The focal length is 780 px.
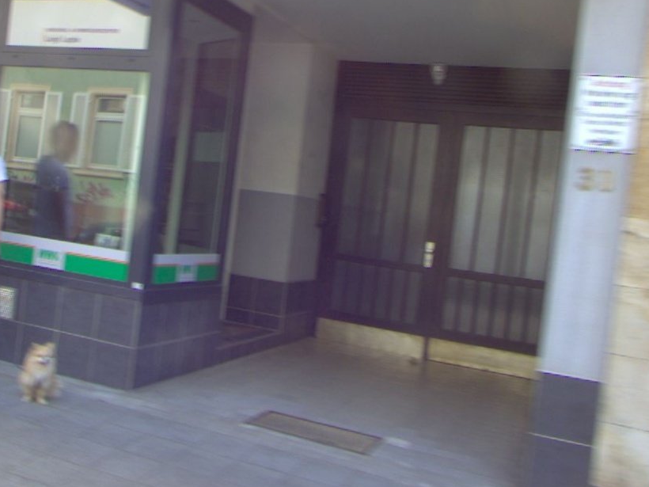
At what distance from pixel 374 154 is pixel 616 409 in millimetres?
4727

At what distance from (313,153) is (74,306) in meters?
3.48

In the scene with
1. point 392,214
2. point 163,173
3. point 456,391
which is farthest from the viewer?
point 392,214

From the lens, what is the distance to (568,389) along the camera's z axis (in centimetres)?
437

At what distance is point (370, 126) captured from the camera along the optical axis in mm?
9946

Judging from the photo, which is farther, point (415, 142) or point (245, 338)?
point (415, 142)

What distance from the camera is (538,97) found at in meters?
8.01

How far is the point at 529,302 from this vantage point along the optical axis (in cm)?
806

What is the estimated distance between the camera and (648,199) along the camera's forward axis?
4.25 metres

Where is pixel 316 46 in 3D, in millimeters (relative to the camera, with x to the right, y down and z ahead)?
(-91, -1915, 7894)

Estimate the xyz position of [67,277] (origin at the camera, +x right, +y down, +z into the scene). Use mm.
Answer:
(-1843, 238, 5426)

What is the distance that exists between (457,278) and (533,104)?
1837 millimetres

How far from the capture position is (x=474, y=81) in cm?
821

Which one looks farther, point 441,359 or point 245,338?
point 441,359

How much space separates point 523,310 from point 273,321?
8.13ft

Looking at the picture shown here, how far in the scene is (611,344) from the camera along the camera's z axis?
4.33 m

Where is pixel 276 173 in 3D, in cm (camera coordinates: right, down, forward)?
(-50, -69, 795)

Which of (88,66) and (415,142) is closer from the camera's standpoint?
(88,66)

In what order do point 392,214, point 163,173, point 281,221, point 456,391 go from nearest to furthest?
point 163,173 < point 456,391 < point 281,221 < point 392,214

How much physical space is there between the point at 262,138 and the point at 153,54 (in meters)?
2.81

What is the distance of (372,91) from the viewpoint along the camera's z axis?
843cm

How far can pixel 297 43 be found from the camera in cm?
782

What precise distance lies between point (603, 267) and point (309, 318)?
4568 millimetres
